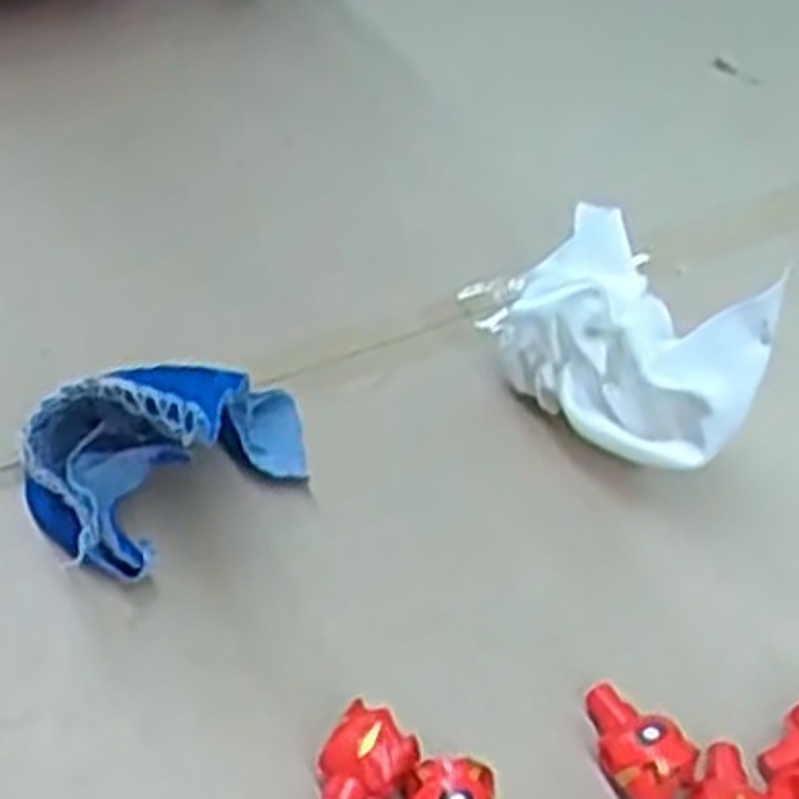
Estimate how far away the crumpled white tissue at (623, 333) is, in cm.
33.3
